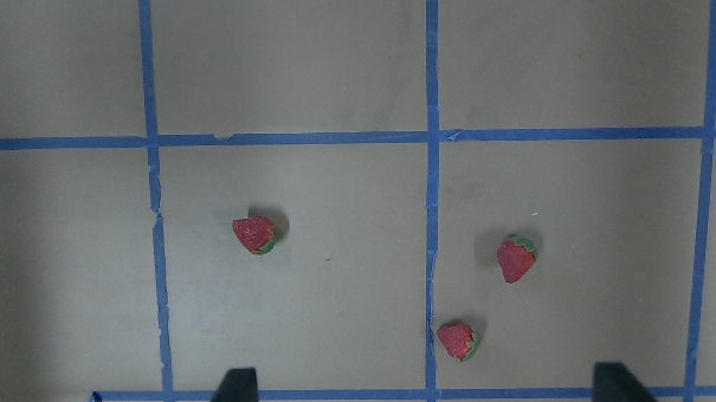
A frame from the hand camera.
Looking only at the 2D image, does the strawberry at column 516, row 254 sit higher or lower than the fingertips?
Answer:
higher
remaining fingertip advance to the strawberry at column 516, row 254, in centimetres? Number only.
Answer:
30.0
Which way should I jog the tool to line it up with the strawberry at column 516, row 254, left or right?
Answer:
right
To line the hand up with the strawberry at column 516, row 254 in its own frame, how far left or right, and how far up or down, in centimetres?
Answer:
9.9 to the right / 3.6 down
